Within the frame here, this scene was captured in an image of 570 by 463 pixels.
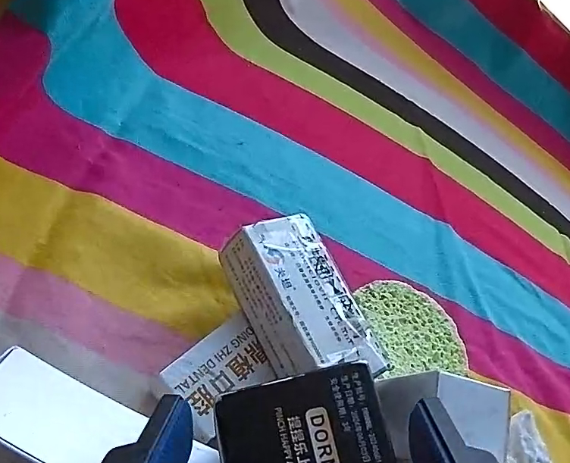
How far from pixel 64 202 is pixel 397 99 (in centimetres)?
30.6

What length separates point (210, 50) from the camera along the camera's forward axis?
0.303 m

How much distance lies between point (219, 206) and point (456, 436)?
0.168 meters

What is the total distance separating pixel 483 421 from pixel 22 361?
159 millimetres

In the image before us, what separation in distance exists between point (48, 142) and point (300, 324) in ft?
0.483

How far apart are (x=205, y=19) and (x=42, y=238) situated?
19.8 cm

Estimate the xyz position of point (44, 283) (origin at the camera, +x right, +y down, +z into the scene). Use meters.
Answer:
(-0.095, 0.019, 0.166)

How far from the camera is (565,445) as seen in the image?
9.79 inches

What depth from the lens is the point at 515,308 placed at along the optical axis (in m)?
0.303

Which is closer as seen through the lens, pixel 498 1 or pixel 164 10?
pixel 164 10

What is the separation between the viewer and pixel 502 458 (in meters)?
0.152

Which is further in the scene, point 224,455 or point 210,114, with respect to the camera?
point 210,114

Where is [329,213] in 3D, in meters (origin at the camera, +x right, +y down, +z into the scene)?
(0.025, -0.010, 0.266)

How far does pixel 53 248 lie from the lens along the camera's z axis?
17.6 cm

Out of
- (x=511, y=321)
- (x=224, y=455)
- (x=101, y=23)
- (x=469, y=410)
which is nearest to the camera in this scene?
(x=224, y=455)

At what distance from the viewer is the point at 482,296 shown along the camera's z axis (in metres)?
0.288

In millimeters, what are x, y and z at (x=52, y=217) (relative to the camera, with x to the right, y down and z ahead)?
(-100, -8, 184)

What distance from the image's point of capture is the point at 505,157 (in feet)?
1.497

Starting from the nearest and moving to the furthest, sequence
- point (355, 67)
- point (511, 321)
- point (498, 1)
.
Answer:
point (511, 321) → point (355, 67) → point (498, 1)

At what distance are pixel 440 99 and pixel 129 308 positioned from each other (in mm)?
392

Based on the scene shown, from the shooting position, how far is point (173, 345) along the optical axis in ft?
0.582

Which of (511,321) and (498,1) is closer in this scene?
(511,321)

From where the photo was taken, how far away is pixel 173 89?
0.875 ft
